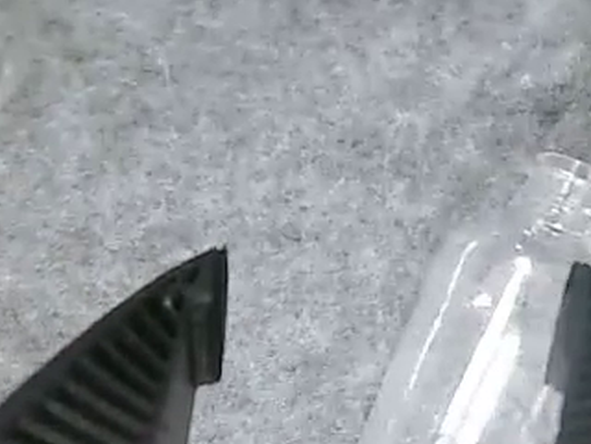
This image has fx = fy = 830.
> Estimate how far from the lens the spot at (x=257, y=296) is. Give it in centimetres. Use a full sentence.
Looking through the camera, the spot at (x=257, y=296) is about 20.8 centimetres away.
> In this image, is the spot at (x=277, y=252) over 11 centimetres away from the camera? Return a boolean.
True
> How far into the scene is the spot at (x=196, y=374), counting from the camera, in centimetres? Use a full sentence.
The camera sees the spot at (x=196, y=374) at a depth of 12.1 centimetres.
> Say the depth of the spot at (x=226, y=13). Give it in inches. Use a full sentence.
Seen from the camera, the spot at (x=226, y=13) lies at a depth of 7.0 inches.
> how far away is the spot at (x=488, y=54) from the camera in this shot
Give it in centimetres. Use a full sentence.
In camera coordinates, the spot at (x=488, y=54) has a depth of 18.8 centimetres.
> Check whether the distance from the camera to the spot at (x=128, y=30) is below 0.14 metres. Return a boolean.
False
